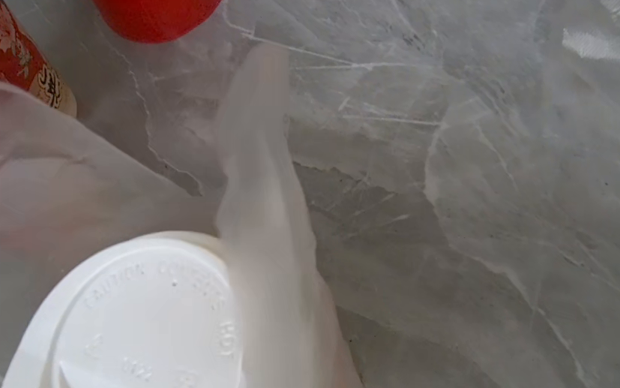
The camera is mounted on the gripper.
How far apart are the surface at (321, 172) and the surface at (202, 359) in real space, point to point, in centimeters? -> 23.9 cm
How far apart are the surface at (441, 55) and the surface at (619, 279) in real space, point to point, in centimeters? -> 17.2 cm
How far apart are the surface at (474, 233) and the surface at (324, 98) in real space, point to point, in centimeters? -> 13.1 cm
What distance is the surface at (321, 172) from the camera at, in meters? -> 0.342 m
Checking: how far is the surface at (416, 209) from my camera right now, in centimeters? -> 32.6 cm
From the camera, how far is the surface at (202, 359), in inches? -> 4.3 in
